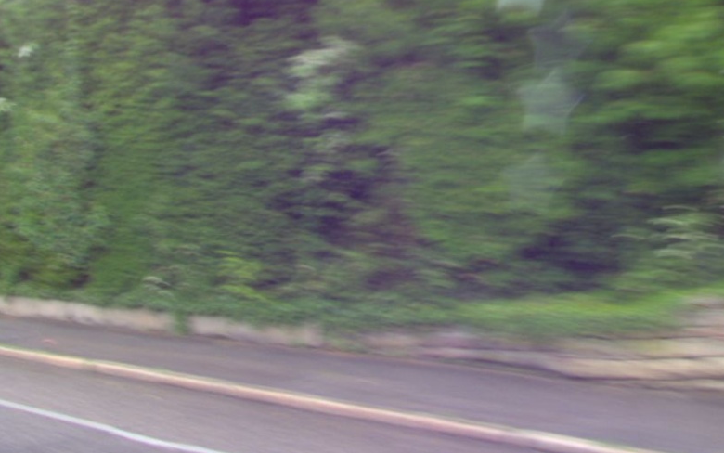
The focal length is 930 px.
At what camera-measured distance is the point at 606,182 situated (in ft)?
28.5

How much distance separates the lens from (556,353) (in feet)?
28.3

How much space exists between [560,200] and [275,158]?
3915 mm

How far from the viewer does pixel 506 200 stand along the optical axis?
9104 millimetres

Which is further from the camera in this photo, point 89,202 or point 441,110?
point 89,202

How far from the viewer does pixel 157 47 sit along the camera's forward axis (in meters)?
13.0

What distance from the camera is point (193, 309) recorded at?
40.0 ft

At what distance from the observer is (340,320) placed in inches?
411

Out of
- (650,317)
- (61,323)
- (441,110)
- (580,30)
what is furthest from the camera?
(61,323)

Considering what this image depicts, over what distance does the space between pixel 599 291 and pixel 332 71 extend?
13.3ft

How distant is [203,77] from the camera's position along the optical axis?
12.2m

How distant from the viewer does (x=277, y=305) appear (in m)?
11.1

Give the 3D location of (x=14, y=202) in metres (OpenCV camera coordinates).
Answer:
(-5.71, -0.39, 15.18)

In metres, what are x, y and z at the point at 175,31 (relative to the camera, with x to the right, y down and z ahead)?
(-2.44, -2.48, 12.05)

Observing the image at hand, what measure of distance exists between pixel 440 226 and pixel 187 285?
13.4 ft

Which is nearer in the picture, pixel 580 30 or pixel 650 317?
pixel 650 317

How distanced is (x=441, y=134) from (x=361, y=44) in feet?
5.30

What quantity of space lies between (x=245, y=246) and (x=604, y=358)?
4.95m

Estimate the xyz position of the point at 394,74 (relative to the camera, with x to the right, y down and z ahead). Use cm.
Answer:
(35, -161, 1008)

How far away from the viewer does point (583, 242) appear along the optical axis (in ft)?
28.7

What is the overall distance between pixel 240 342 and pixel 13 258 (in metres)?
5.52

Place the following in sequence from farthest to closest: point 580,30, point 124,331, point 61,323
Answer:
point 61,323 > point 124,331 > point 580,30

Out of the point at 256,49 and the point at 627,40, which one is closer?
the point at 627,40
